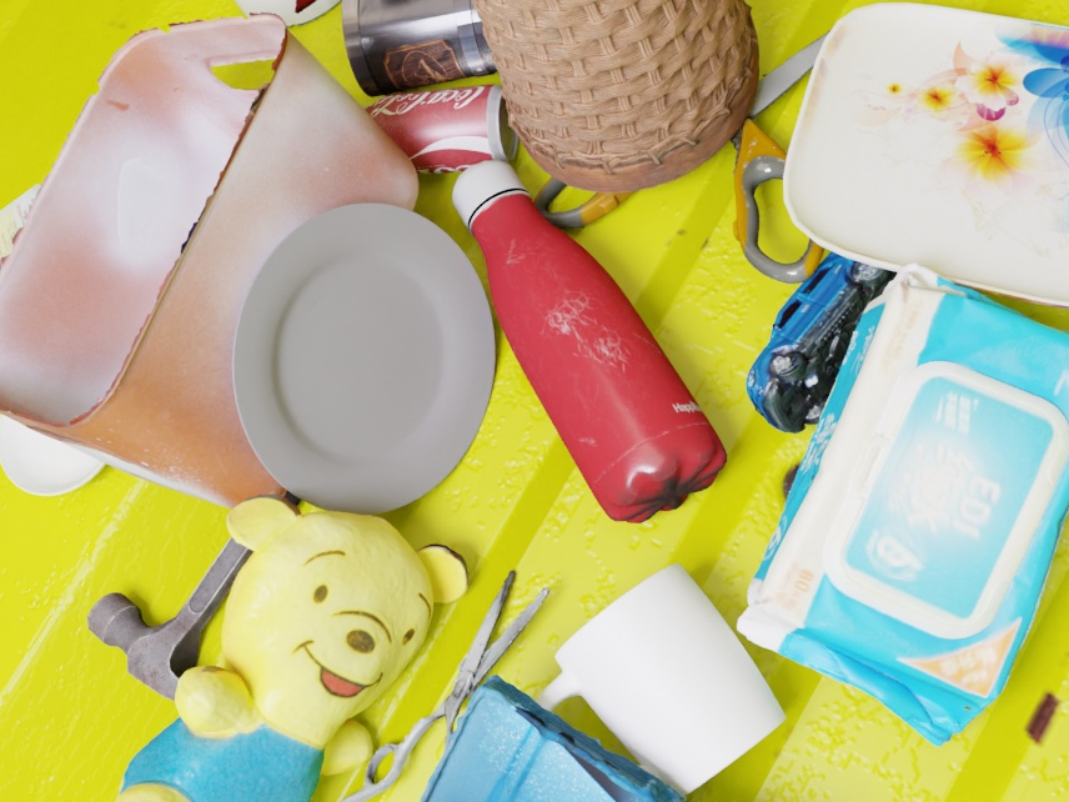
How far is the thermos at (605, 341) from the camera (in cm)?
66.3
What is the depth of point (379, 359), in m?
0.653
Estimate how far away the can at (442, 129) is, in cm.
75.2
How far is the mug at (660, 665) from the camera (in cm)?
57.1
